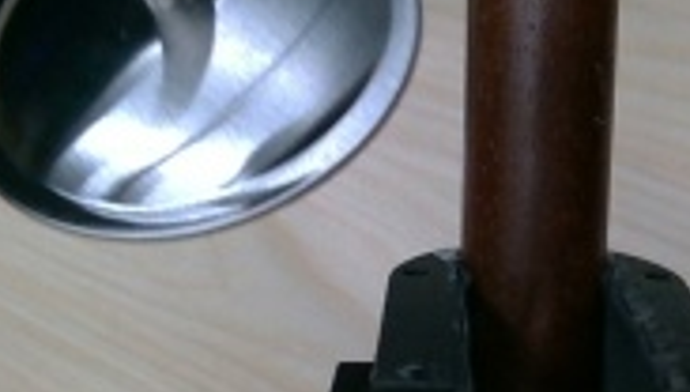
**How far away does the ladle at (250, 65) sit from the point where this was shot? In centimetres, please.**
25.6 cm.

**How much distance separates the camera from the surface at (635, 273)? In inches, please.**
3.5 in.

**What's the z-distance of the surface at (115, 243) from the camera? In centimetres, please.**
23.9 cm.

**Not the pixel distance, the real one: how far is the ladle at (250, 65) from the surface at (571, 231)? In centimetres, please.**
18.3 cm.

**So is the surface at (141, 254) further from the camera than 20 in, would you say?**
No.

